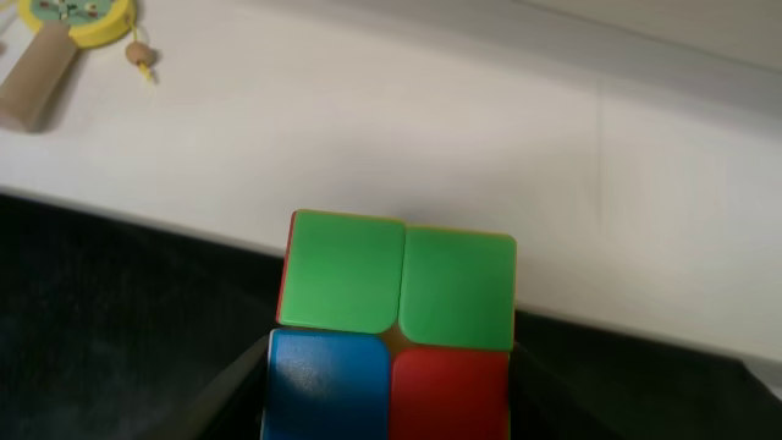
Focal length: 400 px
How far should the jaws open to grab the coloured cube seen at <460, 262>? Answer in centimetres. Reply in plain English. -> Width-wise, the coloured cube seen at <460, 262> comes in at 2.5 centimeters.
I'm trying to tell which is farther from the camera, the coloured cube seen at <460, 262> or the small wooden rattle seen at <75, 25>. Reply in plain English. -> Of the coloured cube seen at <460, 262> and the small wooden rattle seen at <75, 25>, the more remote from the camera is the small wooden rattle.
Give me the range from the camera to the colour cube seen at <389, 352>. Answer in centimetres. Reply in plain English. -> The colour cube seen at <389, 352> has a depth from the camera of 8.8 centimeters.
